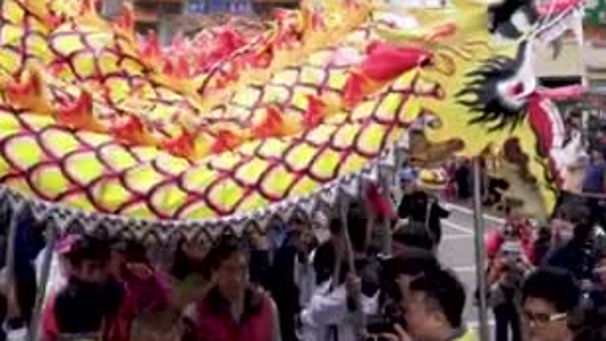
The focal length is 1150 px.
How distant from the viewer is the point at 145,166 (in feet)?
13.6

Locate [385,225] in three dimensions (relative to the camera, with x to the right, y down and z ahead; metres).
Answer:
(0.44, 0.30, 6.17)

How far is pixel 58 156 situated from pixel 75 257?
645 mm

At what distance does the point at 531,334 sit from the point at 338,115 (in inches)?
43.1

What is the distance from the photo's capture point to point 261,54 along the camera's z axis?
5.65 m

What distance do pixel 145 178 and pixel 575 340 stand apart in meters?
1.77

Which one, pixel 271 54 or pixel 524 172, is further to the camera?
pixel 271 54

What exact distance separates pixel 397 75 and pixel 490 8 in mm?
432

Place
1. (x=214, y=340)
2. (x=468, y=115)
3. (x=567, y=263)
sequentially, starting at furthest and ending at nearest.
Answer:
(x=567, y=263) → (x=214, y=340) → (x=468, y=115)

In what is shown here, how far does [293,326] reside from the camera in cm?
694

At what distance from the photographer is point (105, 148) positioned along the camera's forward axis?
420cm

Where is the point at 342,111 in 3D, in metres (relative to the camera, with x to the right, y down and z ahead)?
(0.15, -0.23, 4.41)

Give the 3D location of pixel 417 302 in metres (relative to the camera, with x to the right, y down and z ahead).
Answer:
(0.39, 0.45, 3.96)

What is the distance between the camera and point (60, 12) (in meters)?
5.35

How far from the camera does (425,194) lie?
402 inches

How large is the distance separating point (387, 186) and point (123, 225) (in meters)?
1.15

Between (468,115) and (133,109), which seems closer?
(468,115)

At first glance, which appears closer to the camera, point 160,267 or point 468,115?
point 468,115

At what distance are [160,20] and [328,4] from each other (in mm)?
29022

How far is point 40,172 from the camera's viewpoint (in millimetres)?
4106

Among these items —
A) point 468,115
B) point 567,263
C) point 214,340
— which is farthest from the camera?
point 567,263

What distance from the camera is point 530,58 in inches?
162

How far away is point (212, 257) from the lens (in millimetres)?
4808
